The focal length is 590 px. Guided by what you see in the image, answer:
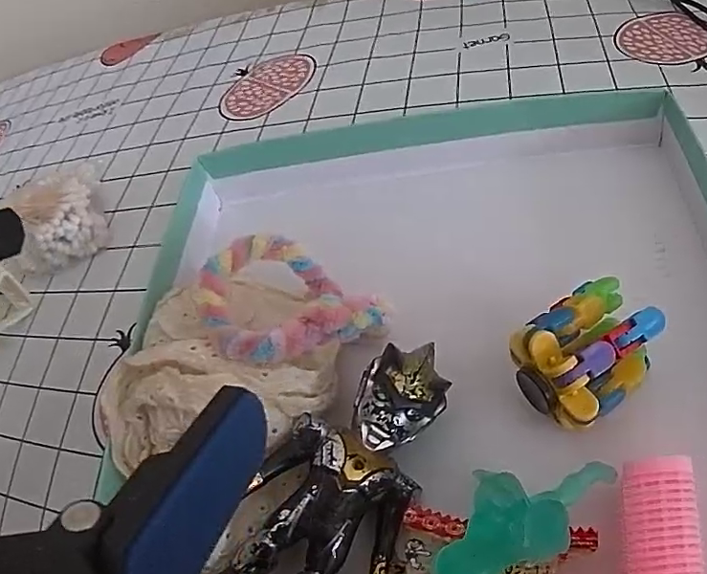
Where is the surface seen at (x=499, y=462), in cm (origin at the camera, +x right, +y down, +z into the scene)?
(4.5, 5.8, 18.3)

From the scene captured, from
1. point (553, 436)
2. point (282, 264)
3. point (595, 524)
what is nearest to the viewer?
point (595, 524)

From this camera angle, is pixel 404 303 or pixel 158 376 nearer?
pixel 158 376

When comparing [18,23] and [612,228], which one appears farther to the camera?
[18,23]

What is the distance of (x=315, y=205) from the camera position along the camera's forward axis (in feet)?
0.916

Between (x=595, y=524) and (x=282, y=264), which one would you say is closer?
(x=595, y=524)

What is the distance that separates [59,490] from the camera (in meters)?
0.229

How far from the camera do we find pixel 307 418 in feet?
0.586

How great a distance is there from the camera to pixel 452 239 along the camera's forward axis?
243 millimetres

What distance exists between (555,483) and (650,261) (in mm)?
96

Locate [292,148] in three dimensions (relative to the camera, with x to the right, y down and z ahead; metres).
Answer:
(-0.031, -0.064, 0.275)

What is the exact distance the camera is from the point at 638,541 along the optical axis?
13.3 cm

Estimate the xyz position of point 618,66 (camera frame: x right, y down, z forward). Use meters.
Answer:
(0.145, -0.124, 0.289)

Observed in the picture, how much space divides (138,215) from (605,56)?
28.5cm

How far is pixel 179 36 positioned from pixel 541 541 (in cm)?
47.5

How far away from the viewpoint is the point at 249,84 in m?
0.377

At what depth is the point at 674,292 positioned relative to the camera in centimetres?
19.7

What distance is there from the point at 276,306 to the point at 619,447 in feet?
0.409

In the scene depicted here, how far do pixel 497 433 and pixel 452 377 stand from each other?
2.7cm

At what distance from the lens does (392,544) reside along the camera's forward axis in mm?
170

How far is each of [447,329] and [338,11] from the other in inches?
11.72

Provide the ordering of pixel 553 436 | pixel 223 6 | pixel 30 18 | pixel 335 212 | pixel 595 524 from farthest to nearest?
1. pixel 30 18
2. pixel 223 6
3. pixel 335 212
4. pixel 553 436
5. pixel 595 524

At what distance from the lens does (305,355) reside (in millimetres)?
185
